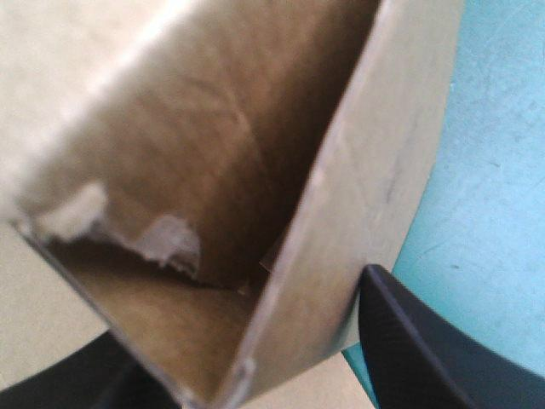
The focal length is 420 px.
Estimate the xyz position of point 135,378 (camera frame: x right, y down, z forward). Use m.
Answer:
(-0.022, 0.032, 0.070)

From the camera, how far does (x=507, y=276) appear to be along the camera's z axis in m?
0.207

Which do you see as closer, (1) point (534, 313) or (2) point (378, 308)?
(2) point (378, 308)

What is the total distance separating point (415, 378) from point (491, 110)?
18.7 cm

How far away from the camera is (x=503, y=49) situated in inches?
9.01

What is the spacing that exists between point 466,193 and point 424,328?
15.4 cm

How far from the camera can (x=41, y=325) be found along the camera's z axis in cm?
27.9

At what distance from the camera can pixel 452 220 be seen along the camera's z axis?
0.219 metres

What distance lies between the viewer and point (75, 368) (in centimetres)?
7.1

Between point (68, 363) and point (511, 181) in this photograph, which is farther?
point (511, 181)

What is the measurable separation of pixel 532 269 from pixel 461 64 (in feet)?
0.372

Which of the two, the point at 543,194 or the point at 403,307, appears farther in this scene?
the point at 543,194

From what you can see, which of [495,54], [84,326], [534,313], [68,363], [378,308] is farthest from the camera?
[84,326]

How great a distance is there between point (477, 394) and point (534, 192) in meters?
0.181

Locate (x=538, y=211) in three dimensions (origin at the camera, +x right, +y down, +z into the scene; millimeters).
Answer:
(131, 13, 208)

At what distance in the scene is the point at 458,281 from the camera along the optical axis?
21.2 cm

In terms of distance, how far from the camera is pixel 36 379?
6.7 cm

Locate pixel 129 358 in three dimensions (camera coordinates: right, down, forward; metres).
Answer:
(-0.025, 0.030, 0.074)

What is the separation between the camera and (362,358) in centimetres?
21.7

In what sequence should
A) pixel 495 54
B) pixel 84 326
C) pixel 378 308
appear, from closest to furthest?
pixel 378 308
pixel 495 54
pixel 84 326

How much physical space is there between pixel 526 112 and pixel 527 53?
1.31 inches

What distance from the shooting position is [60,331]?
273 millimetres
